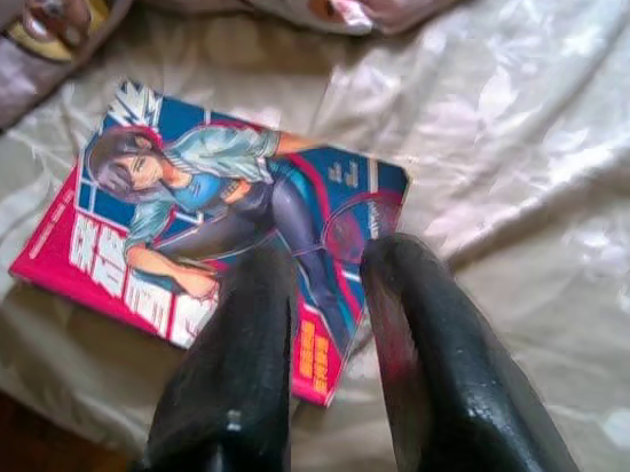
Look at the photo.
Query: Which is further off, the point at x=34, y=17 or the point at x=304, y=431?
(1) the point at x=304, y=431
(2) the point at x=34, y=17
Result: 2
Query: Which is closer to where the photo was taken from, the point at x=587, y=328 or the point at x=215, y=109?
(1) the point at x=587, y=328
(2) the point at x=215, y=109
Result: 1
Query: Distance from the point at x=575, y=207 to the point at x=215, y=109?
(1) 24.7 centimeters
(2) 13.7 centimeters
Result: 1
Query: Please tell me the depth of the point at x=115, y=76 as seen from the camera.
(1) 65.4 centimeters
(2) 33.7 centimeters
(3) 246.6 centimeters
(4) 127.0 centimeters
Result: 2
